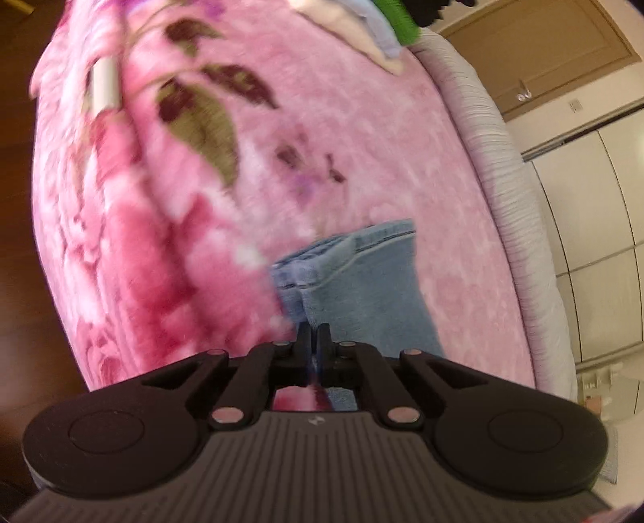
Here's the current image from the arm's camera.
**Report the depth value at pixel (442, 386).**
2.7 inches

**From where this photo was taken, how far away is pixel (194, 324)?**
5.0 inches

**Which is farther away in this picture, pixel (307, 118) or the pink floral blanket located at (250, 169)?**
Pixel (307, 118)

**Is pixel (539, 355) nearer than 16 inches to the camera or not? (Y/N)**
N

